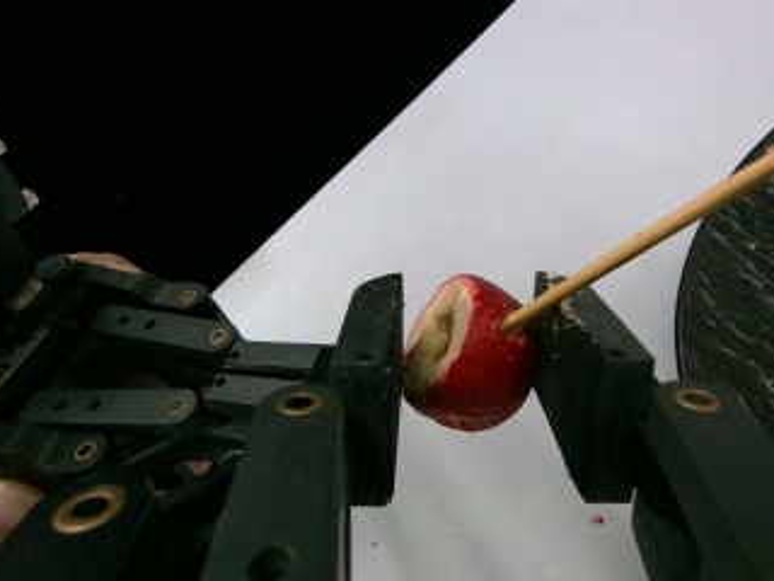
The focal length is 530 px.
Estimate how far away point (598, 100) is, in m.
0.283
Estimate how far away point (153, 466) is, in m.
0.136
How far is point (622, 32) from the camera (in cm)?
30.8
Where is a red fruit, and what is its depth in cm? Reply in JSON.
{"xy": [468, 361], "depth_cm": 8.4}
